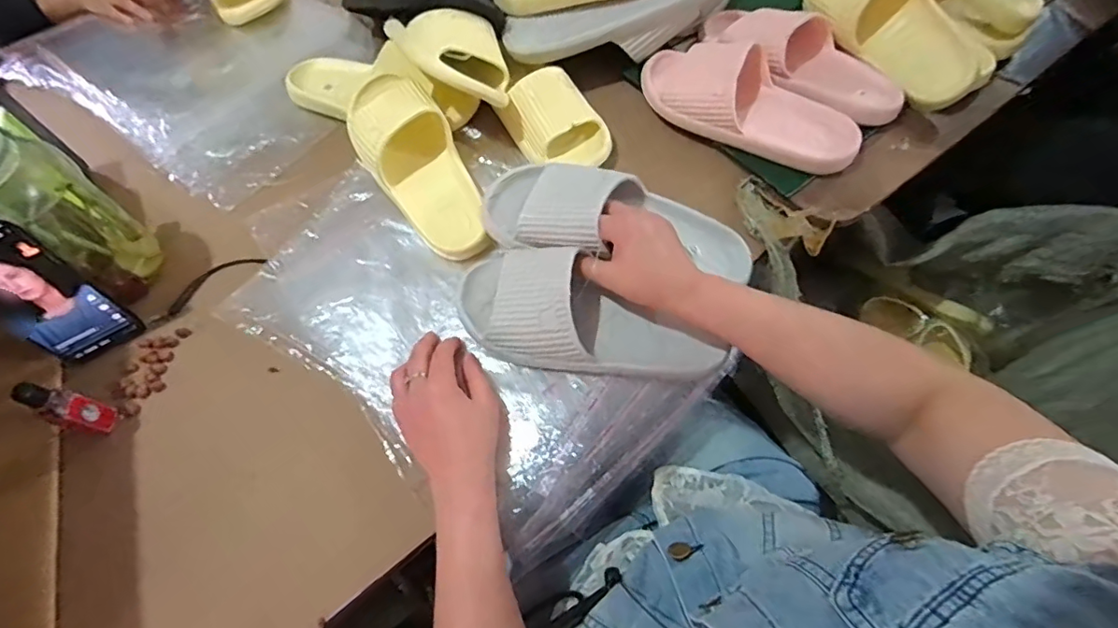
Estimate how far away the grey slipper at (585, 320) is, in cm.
50.3
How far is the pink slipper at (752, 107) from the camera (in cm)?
62.0
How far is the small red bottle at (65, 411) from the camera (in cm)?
46.5
